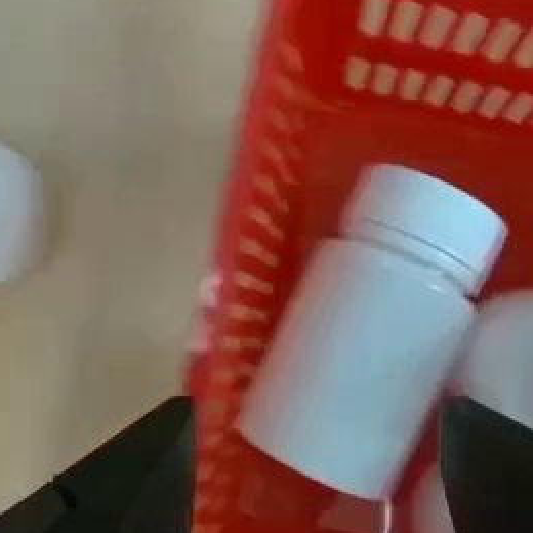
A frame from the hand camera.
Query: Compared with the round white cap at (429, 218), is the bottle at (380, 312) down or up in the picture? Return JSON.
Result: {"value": "down"}
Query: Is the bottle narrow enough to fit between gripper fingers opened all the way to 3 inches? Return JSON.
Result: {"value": true}
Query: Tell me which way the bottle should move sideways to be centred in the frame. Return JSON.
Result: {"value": "left"}
